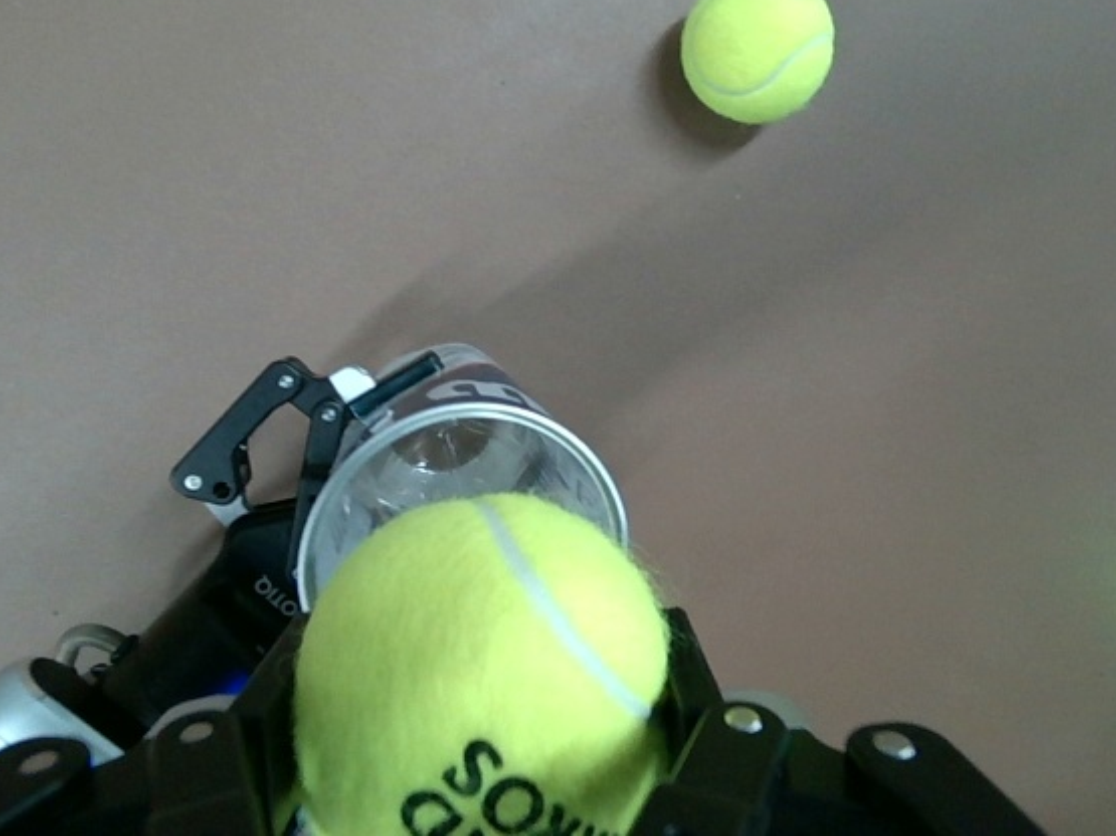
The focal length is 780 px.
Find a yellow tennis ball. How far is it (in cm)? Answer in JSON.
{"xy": [481, 676], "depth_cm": 11.3}
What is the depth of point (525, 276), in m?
0.385
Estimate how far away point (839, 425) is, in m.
0.433
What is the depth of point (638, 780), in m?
0.115
